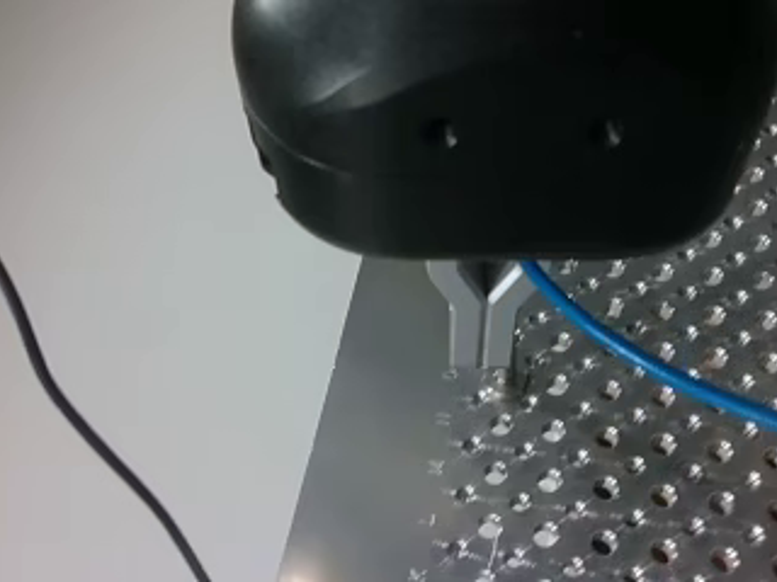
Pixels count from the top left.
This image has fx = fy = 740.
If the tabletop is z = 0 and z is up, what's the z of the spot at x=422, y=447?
0 mm
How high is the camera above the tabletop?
268 mm
